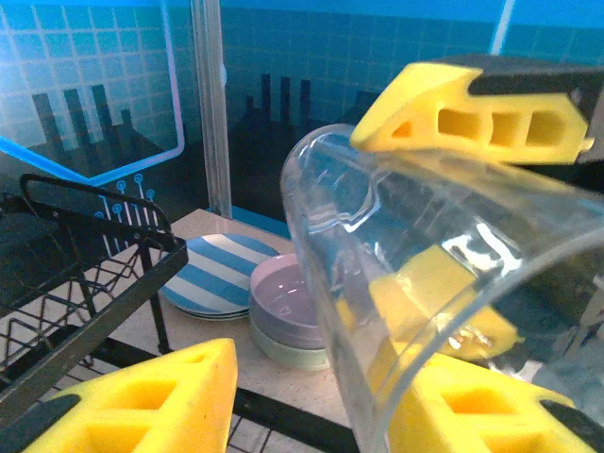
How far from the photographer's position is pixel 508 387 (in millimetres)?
67

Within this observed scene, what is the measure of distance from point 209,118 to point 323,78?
0.268 m

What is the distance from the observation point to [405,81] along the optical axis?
110 mm

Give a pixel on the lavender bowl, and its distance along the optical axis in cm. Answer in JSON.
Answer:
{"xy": [288, 302], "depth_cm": 50.8}

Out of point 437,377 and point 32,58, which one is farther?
point 32,58

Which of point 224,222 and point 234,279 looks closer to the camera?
point 234,279

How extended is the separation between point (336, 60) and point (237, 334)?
1.512 ft

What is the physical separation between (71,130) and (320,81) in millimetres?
405

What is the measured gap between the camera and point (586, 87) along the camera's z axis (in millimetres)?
96

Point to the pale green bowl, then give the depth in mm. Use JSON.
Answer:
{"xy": [283, 347], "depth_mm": 431}

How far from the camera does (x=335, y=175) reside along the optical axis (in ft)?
0.396

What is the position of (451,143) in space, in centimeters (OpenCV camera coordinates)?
(4.4, -2.4, 10.8)

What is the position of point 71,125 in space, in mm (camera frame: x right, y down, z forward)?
(-348, -152, 549)

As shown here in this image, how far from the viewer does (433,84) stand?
10.1cm

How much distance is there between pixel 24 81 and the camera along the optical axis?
1.577 ft

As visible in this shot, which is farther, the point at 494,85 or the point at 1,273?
the point at 1,273

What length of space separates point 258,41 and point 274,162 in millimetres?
229

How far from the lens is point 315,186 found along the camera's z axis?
0.127 meters

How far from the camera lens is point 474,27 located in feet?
1.606
